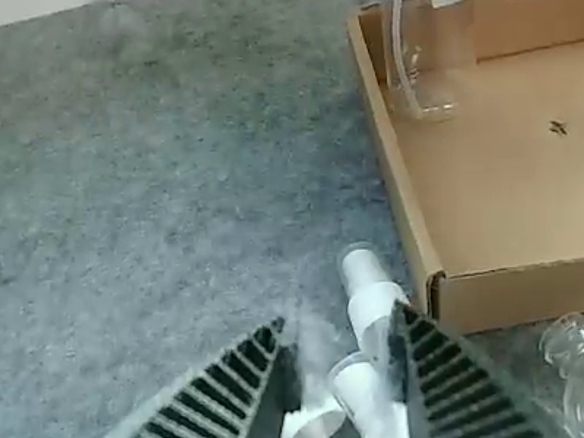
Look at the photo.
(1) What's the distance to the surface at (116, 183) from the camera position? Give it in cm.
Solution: about 31.6 cm
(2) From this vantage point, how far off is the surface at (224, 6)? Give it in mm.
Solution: about 397 mm
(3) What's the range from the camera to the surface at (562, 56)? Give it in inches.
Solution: about 12.7 in
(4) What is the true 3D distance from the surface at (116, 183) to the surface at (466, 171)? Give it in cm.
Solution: about 16.2 cm
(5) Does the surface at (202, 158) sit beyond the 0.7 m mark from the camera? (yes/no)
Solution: no
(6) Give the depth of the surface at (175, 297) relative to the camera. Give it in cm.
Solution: about 26.9 cm
